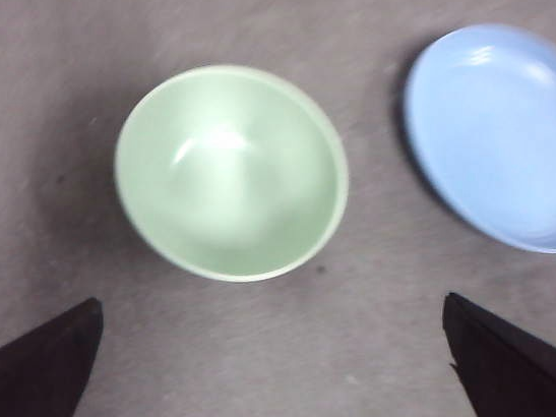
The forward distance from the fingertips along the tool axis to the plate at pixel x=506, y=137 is 11.1 inches.
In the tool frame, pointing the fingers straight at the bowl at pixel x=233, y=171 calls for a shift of 1.2 inches left and 1.2 inches down.
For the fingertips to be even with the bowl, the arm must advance 8.6 inches.
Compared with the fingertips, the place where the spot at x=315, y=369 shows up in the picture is lower.
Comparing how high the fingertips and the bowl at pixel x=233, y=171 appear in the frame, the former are lower.
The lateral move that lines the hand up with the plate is 7.7 inches right.
